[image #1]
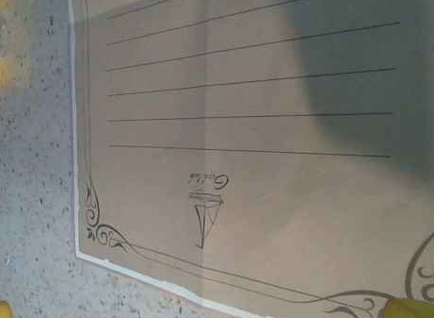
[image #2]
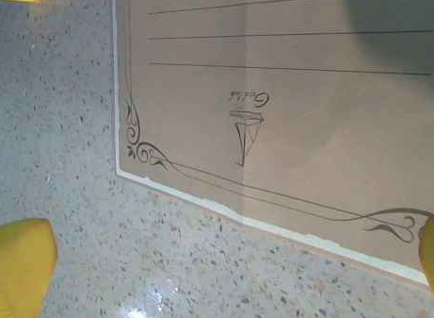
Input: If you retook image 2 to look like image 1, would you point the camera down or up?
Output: up
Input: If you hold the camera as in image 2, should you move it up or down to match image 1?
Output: up
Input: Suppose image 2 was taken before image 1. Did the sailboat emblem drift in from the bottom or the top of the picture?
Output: the top
